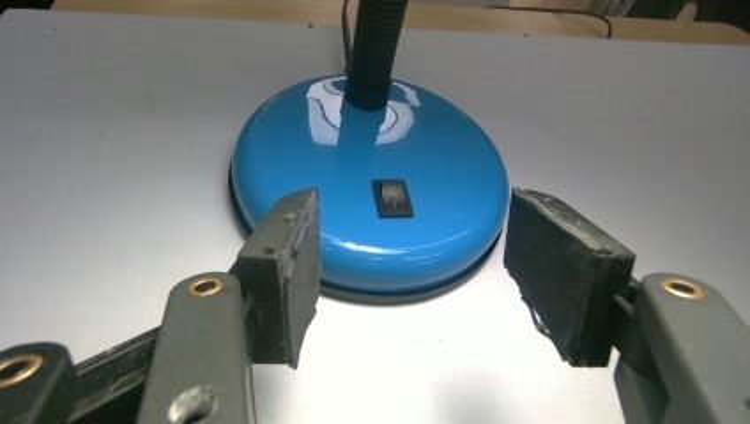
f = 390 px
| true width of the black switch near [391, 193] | 1.5 cm |
